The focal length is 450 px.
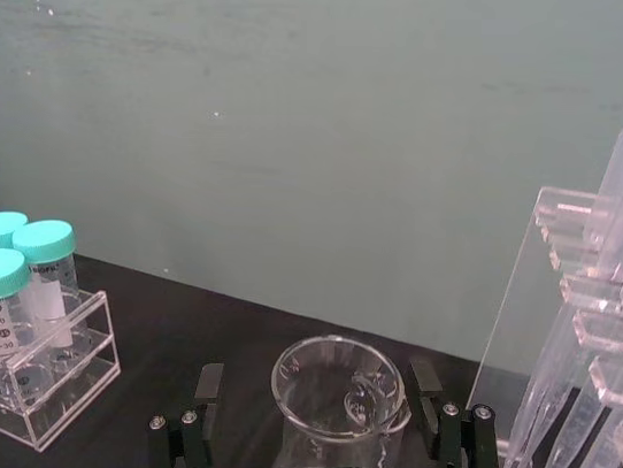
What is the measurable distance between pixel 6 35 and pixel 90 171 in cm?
28.6

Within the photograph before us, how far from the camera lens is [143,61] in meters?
0.743

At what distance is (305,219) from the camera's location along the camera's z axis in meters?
0.795

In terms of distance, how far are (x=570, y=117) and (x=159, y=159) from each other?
665mm

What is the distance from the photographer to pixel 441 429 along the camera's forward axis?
0.130m

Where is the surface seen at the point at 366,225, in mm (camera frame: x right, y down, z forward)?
(91, -14, 764)

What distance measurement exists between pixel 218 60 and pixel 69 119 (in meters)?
0.358

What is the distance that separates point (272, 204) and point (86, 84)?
40.5 centimetres

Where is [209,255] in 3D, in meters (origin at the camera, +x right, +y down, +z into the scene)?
(-0.206, 0.044, 0.910)

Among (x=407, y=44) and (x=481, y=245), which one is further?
(x=481, y=245)

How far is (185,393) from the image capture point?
0.329 meters

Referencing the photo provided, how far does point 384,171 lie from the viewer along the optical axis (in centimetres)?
70.6

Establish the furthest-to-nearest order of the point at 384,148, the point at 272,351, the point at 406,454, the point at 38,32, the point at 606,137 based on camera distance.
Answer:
the point at 38,32
the point at 384,148
the point at 606,137
the point at 272,351
the point at 406,454

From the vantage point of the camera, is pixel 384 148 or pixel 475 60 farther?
pixel 384 148

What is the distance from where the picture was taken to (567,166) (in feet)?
2.013

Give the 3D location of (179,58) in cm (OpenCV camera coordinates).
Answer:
(-21.5, -28.7, 72.1)

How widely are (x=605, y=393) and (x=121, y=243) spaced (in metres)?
0.984

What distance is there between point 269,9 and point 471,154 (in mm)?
358

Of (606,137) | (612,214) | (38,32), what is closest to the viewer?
(612,214)

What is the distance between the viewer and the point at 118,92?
0.787m

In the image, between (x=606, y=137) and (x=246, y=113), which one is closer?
(x=606, y=137)

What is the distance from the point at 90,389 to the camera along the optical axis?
0.320 meters

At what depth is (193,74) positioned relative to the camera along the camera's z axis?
2.384ft
